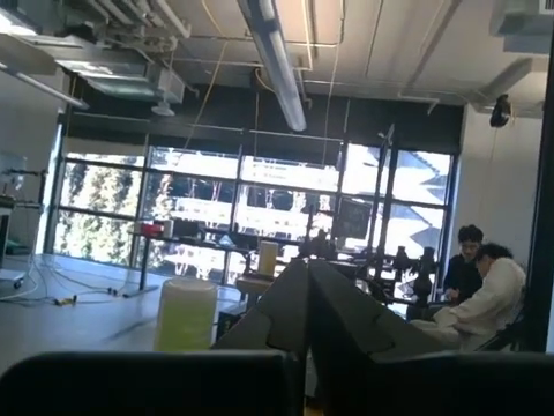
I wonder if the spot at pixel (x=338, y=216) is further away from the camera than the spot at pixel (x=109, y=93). nope
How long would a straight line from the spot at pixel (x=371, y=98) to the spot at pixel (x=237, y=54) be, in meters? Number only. 1.78
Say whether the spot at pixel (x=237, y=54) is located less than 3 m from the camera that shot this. nope
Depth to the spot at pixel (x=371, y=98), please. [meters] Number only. 4.83
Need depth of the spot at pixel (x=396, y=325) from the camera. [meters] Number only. 0.07
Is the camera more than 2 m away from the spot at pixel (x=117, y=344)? yep
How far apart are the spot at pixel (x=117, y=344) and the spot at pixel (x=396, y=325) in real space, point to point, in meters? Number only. 3.45
